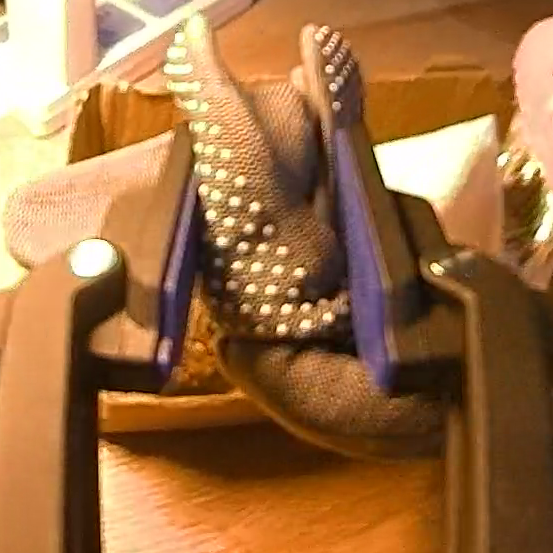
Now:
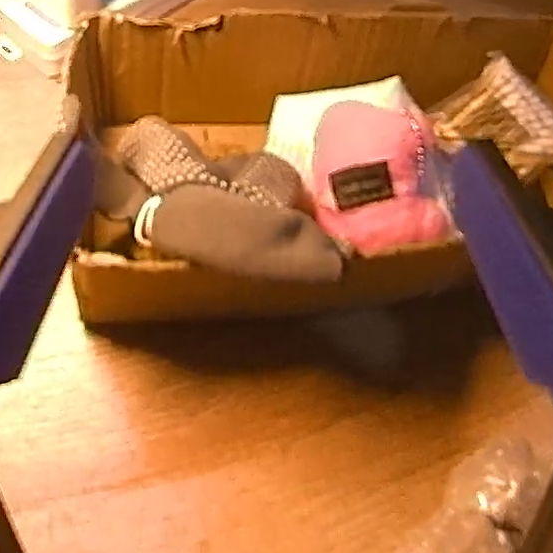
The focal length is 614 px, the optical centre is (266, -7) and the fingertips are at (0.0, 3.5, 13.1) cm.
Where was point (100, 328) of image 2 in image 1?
[116, 438]
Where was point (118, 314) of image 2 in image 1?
[136, 430]
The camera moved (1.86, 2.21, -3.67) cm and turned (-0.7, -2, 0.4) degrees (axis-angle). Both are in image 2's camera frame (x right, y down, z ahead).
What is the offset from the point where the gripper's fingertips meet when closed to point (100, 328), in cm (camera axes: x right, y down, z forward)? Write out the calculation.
Match in image 1: (116, 438)
Lens distortion: too large to triangulate
Depth by eye ≈ 20.9 cm
Right of the camera ≈ -6.5 cm
Down from the camera ≈ 13.2 cm
Offset = (right, down, depth) - fingertips = (-6.5, 13.2, 20.9) - (0.0, 3.5, 13.1) = (-6.5, 9.7, 7.8) cm
Between the fingers? no
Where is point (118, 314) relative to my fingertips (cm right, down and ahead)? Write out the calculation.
Match in image 1: (136, 430)
Lens distortion: too large to triangulate
Depth by eye ≈ 20.0 cm
Right of the camera ≈ -5.5 cm
Down from the camera ≈ 11.9 cm
Offset = (right, down, depth) - fingertips = (-5.5, 11.9, 20.0) - (0.0, 3.5, 13.1) = (-5.5, 8.4, 6.9) cm
Between the fingers? no
